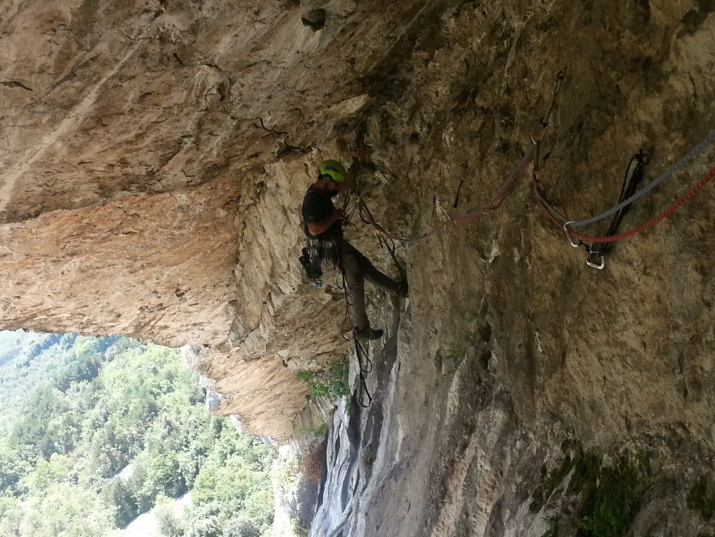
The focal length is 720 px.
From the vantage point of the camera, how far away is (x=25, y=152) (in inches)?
165

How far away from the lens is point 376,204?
246 inches

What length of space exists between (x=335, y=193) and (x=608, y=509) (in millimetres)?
3078

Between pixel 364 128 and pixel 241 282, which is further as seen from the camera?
pixel 241 282

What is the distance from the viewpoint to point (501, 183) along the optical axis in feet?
14.8

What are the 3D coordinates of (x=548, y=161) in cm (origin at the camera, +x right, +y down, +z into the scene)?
(101, -56, 392)

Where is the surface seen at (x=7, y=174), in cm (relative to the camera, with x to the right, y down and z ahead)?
(-213, -57, 431)

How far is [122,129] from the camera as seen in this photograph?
435 centimetres

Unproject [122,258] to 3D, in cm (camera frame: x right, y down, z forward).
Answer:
(-229, -9, 692)

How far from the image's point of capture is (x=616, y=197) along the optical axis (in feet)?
11.0

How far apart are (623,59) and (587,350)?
139 centimetres

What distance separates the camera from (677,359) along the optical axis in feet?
10.1

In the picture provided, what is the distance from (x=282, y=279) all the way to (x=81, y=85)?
11.7 feet

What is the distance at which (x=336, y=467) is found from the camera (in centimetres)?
997

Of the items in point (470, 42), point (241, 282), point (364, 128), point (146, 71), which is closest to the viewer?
point (146, 71)

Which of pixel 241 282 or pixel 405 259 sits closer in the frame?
pixel 405 259

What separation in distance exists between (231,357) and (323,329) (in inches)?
87.8

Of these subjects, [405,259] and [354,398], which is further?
[354,398]

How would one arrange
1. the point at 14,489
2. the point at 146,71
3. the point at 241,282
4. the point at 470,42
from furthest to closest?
the point at 14,489 > the point at 241,282 > the point at 470,42 > the point at 146,71

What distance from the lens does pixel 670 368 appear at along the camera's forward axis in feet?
10.2

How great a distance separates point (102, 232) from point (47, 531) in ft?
177

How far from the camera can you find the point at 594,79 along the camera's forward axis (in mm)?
3543

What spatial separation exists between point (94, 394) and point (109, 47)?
6622 centimetres
